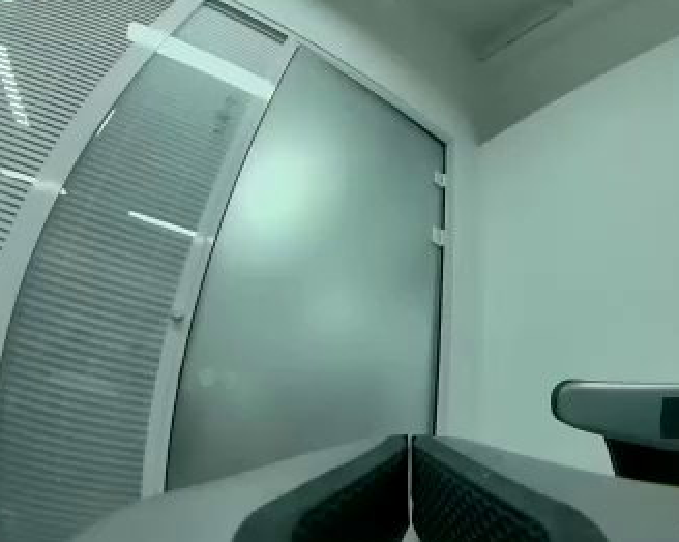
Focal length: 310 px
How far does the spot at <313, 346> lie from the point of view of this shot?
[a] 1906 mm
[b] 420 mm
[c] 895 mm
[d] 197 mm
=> c
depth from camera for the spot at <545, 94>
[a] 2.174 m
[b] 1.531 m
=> b
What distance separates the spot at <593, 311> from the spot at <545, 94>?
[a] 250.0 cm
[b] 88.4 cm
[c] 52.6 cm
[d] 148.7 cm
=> d
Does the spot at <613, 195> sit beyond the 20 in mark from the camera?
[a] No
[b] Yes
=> b
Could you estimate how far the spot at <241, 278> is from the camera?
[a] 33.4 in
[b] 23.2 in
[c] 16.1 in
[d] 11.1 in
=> a
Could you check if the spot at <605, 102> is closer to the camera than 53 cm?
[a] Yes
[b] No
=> b
